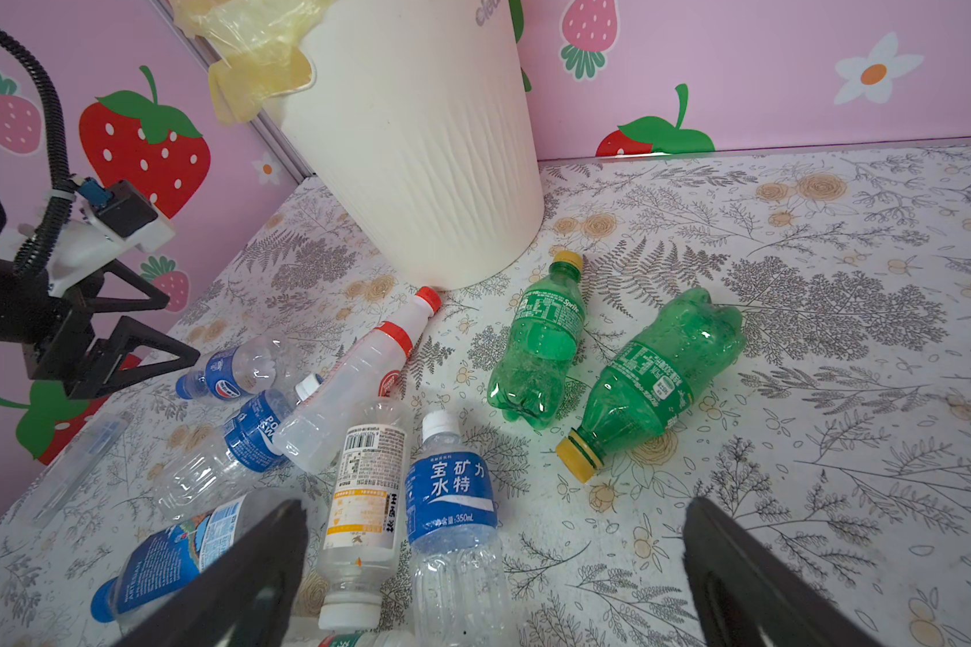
If some code reports x(the green soda bottle at x=653, y=378) > x(the Pocari Sweat bottle at x=465, y=623) for this photo, which way across the image, right or left, does its x-axis run?
A. left
B. right
B
Starting above the green soda bottle at x=653, y=378, does the gripper need to move right in the image to reach the Pocari Sweat bottle at x=465, y=623?
A. no
B. yes
A
